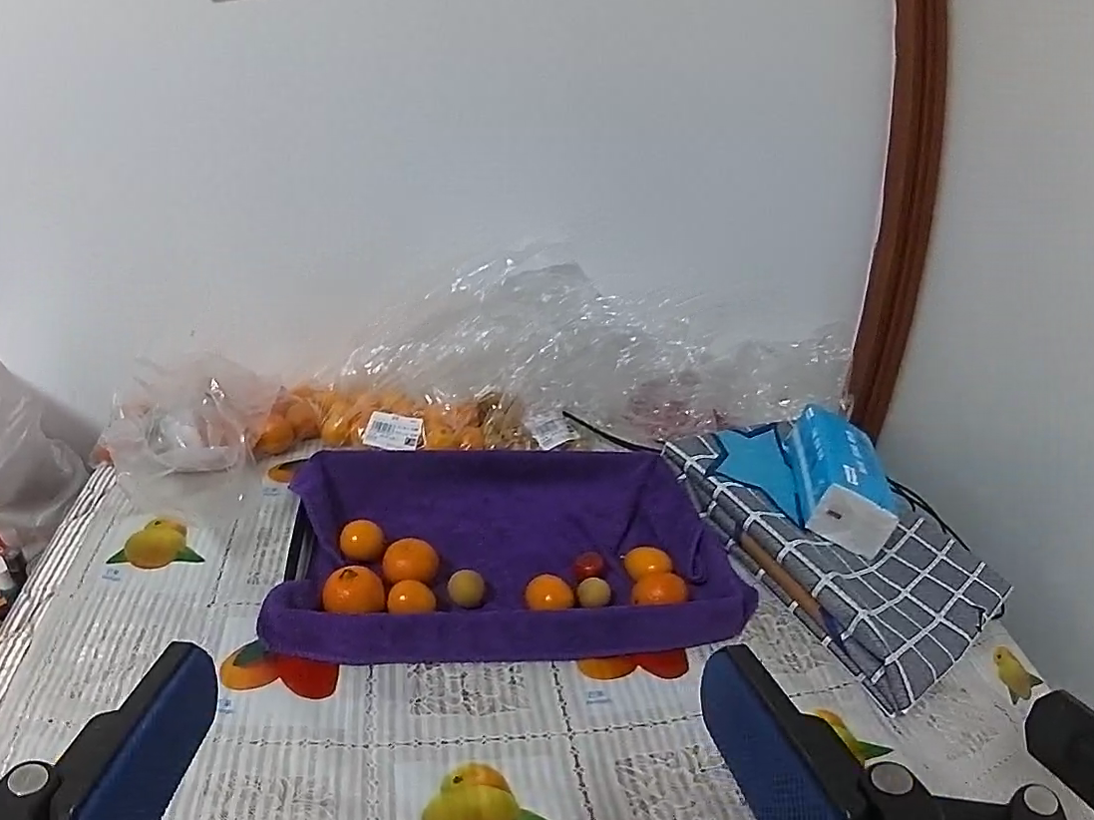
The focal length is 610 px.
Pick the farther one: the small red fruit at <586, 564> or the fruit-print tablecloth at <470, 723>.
small red fruit
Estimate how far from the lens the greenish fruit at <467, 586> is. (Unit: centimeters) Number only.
43.2
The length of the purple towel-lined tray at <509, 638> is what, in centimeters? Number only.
32.9
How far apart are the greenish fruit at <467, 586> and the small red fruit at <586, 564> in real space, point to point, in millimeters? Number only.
96
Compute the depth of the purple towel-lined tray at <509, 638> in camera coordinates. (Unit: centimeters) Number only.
39.4
